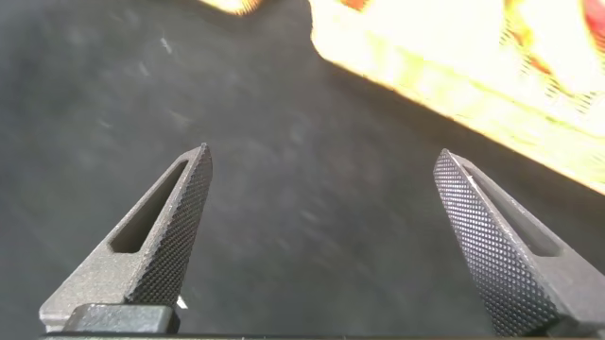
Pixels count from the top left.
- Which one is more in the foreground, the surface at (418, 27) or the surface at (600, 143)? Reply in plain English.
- the surface at (600, 143)
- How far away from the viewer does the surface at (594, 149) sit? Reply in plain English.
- The surface at (594, 149) sits about 20.8 cm away.
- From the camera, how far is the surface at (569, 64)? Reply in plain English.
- 23.6 cm, roughly.
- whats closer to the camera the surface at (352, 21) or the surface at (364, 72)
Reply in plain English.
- The surface at (352, 21) is in front.
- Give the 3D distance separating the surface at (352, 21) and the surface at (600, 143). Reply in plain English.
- About 19.0 cm.
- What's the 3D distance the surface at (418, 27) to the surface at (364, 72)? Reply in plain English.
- Best guess: 7.2 cm.
